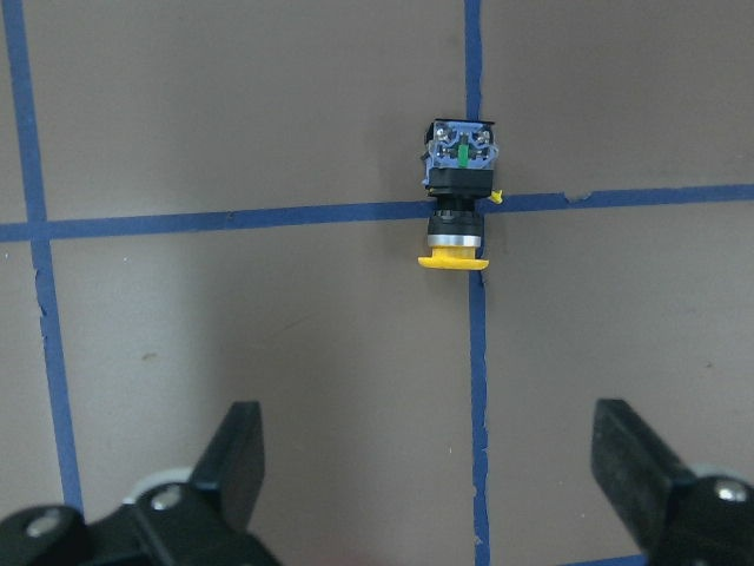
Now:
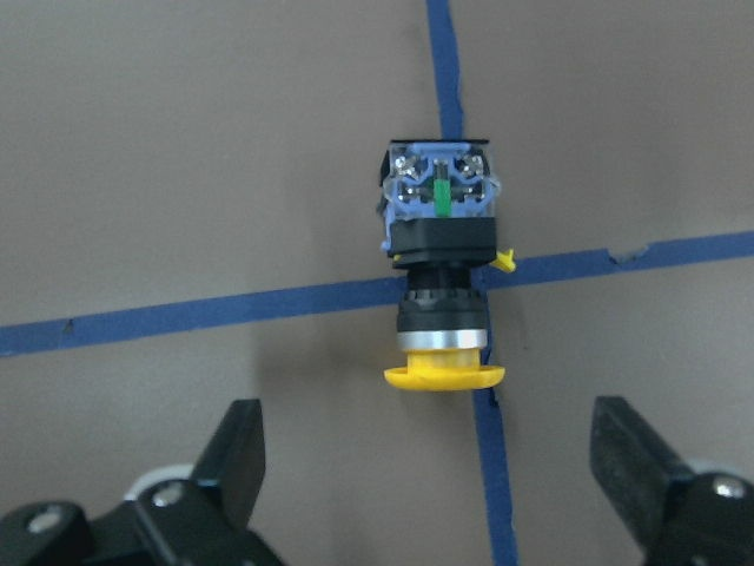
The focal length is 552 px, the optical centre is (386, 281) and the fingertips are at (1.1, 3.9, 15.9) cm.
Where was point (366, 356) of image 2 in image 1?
[406, 249]
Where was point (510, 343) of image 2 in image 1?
[495, 247]
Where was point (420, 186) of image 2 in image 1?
[450, 148]
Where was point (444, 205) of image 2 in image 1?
[463, 161]
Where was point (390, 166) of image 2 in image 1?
[433, 134]
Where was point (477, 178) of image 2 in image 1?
[485, 145]
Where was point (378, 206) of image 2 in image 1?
[422, 156]
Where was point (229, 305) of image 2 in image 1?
[324, 211]
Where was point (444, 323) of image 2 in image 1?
[456, 231]
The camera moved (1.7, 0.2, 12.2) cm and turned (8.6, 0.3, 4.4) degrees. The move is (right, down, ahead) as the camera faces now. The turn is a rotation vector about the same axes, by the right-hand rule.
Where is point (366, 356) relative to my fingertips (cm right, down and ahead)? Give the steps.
In image 1: (406, 249)
Lens distortion: small
With the camera's turn undone = (406, 249) rotated by (-8.6, -0.3, -4.4) degrees = (404, 331)
Disparity in x = 404 − 366 = 38 px
Pixels from centre = 404 − 386 = 18 px
Depth = (focal length × move right − pixels from centre × move ahead) / disparity = (552 × 1.7 − 18 × 12.2) / 38 = (938.4 − 219.6) / 38 = 718.8 / 38 = 18.9 cm
Right of the camera = (x − centre x) × depth / focal length = (366 − 386) × 18.9 / 552 = -0.7 cm
Down from the camera = (y − centre y) × depth / focal length = (356 − 281) × 18.9 / 552 = 2.6 cm
Offset = (right, down, depth) − fingertips = (-0.7, 2.6, 18.9) − (1.1, 3.9, 15.9) = (-1.8, -1.3, 3.0) cm
Between the fingers? no
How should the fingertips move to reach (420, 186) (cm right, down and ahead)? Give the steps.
In image 1: (450, 148)
Lens distortion: small
With the camera's turn undone = (450, 148) rotated by (-8.6, -0.3, -4.4) degrees = (439, 229)
Disparity in y = 229 − 186 = 43 px
Pixels from centre = 229 − 281 = -52 px
Depth = (focal length × move down − pixels from centre × move ahead) / disparity = (552 × 0.2 − (-52) × 12.2) / 43 = (110.4 − (-634.4)) / 43 = 744.8 / 43 = 17.3 cm
Right of the camera = (x − centre x) × depth / focal length = (420 − 386) × 17.3 / 552 = 1.1 cm
Down from the camera = (y − centre y) × depth / focal length = (186 − 281) × 17.3 / 552 = -3.0 cm
Offset = (right, down, depth) − fingertips = (1.1, -3.0, 17.3) − (1.1, 3.9, 15.9) = (0.0, -6.9, 1.4) cm
Between the fingers? no
